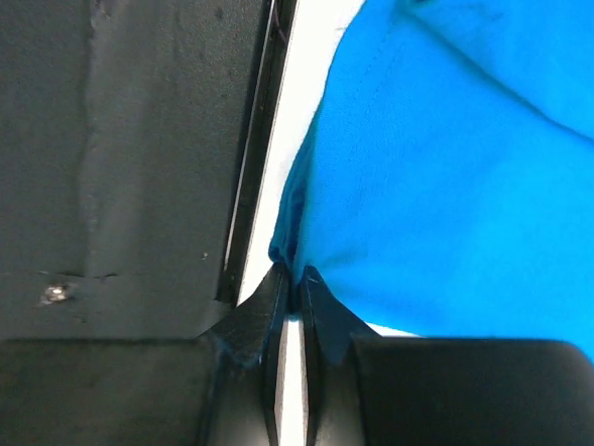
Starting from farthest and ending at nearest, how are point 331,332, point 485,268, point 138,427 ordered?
1. point 485,268
2. point 331,332
3. point 138,427

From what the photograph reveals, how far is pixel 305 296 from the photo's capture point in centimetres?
11.0

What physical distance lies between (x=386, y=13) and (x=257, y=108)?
0.058 meters

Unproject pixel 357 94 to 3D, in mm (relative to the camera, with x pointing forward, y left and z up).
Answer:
(150, -23, 49)

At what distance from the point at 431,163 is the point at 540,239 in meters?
0.064

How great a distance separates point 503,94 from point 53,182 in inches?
7.39

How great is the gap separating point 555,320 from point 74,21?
24.3 centimetres

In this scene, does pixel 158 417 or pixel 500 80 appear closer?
pixel 158 417

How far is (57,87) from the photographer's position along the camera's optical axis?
154mm

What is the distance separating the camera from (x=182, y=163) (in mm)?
165

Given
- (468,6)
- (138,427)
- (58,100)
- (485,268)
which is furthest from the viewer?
(485,268)

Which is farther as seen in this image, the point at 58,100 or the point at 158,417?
the point at 58,100

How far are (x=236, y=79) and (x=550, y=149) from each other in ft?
0.420

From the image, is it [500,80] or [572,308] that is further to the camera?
[572,308]

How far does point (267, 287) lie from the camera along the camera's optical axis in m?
0.116

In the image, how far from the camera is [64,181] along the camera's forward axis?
0.559 ft

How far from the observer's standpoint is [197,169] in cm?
16.6

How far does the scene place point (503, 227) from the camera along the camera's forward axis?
0.560 feet

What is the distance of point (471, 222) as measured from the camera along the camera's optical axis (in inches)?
6.64

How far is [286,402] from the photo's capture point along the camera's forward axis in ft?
0.716

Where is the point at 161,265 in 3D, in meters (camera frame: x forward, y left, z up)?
(0.186, 0.063, -0.020)

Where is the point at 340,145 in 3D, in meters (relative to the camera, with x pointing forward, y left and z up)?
(0.154, -0.017, 0.030)

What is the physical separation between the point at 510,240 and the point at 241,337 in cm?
14.2
